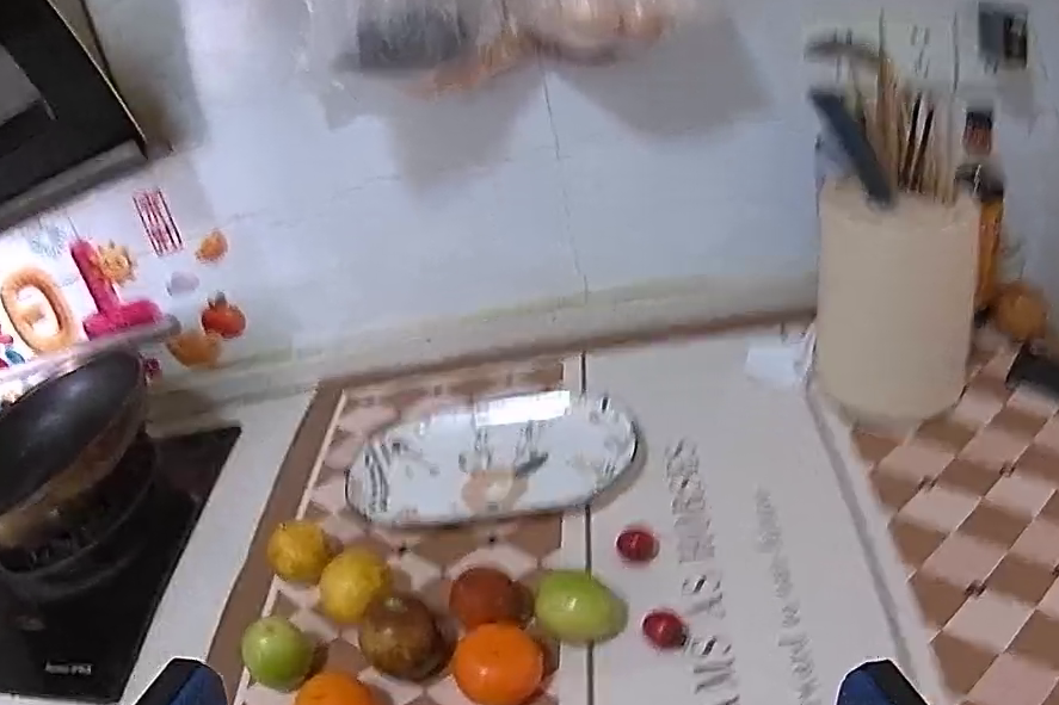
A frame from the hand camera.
- If a camera held a short fixed distance away must tile images to capture a whole object, which of the long flower-patterned plate near (518, 455) or the large orange near (498, 665) would need fewer tiles?
(A) the long flower-patterned plate (B) the large orange
- (B) the large orange
- If a camera's view just spans the long flower-patterned plate near (518, 455), would the large orange near (498, 665) at that same distance fit inside it too?
(A) no (B) yes
- (B) yes
